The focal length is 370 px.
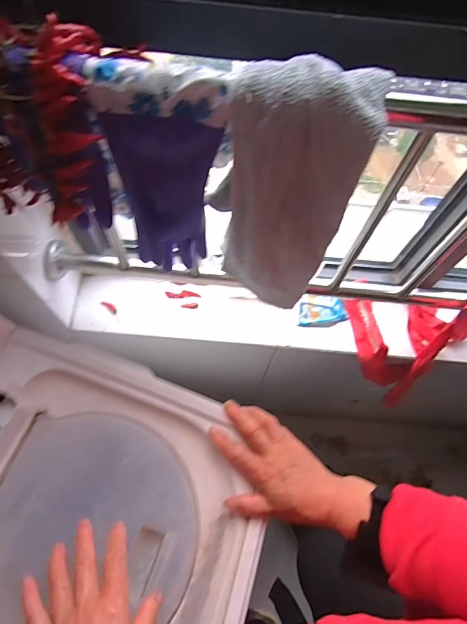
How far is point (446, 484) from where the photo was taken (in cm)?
121.7

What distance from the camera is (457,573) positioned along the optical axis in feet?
0.99

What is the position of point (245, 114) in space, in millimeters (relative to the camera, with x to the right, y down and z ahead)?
(11, -181, 341)

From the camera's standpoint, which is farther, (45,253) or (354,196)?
(354,196)

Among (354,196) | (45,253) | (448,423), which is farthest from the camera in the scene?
(448,423)

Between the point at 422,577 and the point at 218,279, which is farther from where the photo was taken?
the point at 218,279

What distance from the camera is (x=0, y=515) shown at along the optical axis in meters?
0.41

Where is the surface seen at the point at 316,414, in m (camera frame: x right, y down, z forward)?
(0.303, 0.374, 1.354)

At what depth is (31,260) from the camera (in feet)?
1.96

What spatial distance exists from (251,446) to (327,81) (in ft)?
1.24

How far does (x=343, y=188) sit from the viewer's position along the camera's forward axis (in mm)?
389

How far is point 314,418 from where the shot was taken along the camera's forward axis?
4.454 ft

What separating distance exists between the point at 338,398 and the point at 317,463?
950 mm

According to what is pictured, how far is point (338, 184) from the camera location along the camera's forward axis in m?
0.39

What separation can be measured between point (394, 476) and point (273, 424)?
3.377 ft

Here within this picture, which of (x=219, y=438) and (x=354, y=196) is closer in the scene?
(x=219, y=438)

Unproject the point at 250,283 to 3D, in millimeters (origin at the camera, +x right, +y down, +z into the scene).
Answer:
(25, -42, 552)

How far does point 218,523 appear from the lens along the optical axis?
1.371ft

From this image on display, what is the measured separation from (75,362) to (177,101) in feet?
1.02

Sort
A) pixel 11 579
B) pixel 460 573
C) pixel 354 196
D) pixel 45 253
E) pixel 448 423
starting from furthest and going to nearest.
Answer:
1. pixel 448 423
2. pixel 354 196
3. pixel 45 253
4. pixel 11 579
5. pixel 460 573

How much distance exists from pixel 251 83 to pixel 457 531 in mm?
427

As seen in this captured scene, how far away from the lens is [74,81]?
0.33 m

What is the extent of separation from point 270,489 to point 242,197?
0.32m
